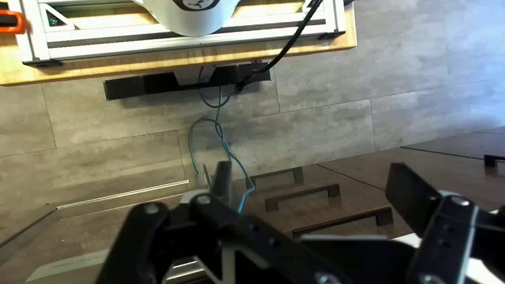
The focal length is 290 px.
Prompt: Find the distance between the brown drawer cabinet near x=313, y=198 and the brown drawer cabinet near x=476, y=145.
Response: About 83.5cm

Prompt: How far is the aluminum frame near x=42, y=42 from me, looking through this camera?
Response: About 40.7cm

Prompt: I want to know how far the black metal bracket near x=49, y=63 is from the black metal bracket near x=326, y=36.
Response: About 45.7cm

